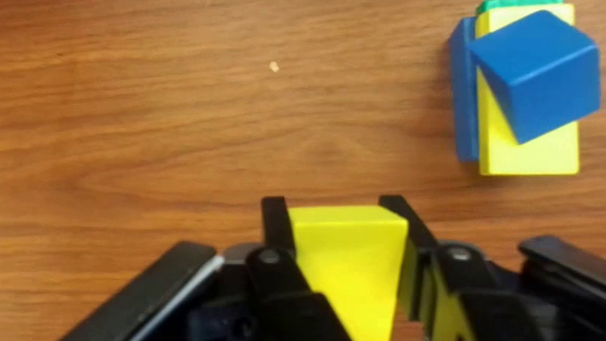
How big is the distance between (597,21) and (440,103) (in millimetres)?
81

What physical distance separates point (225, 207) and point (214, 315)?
0.180 metres

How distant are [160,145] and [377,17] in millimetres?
131

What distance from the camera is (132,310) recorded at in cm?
9.8

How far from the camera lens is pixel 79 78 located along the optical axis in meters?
0.289

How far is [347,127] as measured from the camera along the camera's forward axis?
27.8cm

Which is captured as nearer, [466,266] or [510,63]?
[466,266]

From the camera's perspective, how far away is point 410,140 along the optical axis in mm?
275

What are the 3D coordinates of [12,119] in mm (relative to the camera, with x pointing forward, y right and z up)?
(291, -165, 29)

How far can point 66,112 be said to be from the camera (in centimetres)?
28.9

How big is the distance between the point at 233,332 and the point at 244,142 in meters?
0.180

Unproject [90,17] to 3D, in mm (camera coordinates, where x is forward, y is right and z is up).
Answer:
(289, -118, 85)

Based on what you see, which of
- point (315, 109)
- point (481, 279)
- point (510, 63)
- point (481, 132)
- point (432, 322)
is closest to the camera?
point (432, 322)

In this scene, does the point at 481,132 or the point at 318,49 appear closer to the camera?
the point at 481,132

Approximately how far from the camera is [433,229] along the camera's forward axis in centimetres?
27.4

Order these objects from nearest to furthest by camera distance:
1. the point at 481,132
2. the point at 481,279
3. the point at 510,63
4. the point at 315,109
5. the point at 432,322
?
the point at 432,322 < the point at 481,279 < the point at 510,63 < the point at 481,132 < the point at 315,109

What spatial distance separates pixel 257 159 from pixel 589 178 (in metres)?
0.160

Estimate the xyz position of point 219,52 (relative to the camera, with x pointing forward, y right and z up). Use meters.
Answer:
(0.283, -0.045, 0.063)

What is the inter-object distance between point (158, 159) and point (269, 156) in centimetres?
6.1

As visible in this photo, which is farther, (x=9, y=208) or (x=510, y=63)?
(x=9, y=208)

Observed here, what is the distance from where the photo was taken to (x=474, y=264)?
4.98 inches

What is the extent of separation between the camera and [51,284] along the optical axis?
0.289m

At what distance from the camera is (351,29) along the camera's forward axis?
27.8 cm
